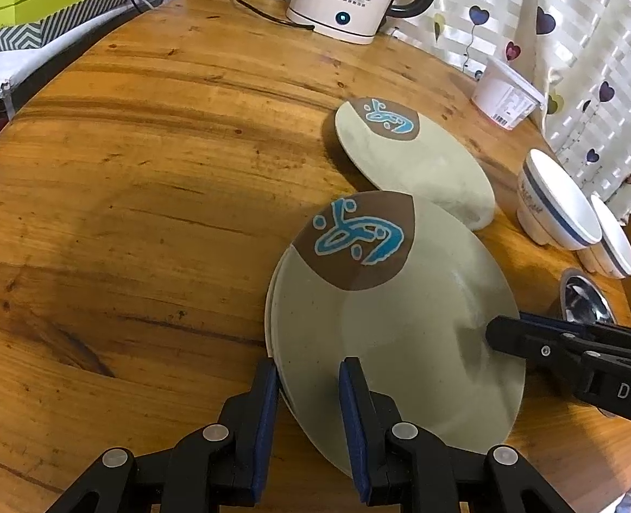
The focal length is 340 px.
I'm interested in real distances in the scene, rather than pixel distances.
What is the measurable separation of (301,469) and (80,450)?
0.096 metres

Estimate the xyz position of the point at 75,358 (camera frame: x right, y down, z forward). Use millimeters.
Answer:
(-105, 43, 113)

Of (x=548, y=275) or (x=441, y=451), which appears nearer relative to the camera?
(x=441, y=451)

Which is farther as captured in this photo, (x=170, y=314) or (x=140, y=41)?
(x=140, y=41)

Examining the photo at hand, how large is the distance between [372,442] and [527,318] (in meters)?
0.151

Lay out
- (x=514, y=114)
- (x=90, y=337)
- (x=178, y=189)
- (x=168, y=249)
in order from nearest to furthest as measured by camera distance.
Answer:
(x=90, y=337) < (x=168, y=249) < (x=178, y=189) < (x=514, y=114)

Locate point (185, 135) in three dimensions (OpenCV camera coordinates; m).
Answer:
(-0.087, -0.084, 0.205)

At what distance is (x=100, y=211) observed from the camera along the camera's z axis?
154mm

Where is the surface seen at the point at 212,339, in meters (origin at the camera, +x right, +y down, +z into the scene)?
(-0.046, 0.037, 0.141)

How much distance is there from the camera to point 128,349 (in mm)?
125

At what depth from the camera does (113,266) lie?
0.466ft

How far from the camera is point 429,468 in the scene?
0.193 feet

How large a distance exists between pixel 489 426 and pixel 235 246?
160 mm

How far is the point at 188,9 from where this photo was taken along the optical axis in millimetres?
354

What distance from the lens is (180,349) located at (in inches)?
5.24

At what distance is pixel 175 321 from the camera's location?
139mm

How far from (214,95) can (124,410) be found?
0.767 ft

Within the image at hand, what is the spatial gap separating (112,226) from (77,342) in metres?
0.065

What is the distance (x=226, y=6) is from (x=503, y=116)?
0.454 m

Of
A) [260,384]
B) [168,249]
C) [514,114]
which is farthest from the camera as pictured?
[514,114]

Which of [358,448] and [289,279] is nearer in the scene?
[358,448]

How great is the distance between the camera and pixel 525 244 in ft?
0.911

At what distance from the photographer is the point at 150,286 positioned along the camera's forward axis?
5.66 inches
